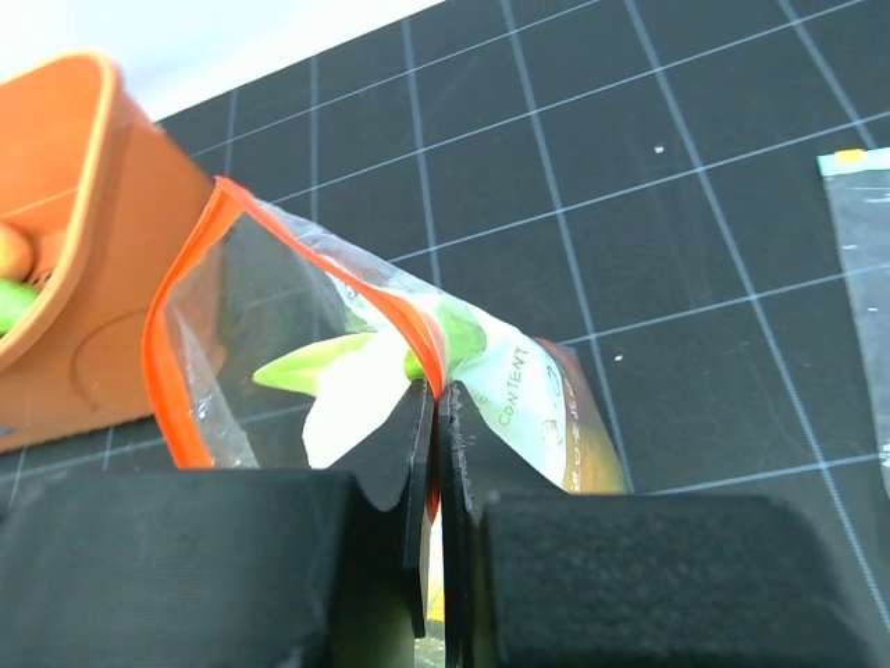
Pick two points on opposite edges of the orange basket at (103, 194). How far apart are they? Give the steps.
True size ≈ 27.7 cm
Edges: (105, 59), (105, 425)
Size in the image = 425 - 59 = 366 px
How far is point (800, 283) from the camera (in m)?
0.34
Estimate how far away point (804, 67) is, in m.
0.40
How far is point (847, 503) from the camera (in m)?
0.29
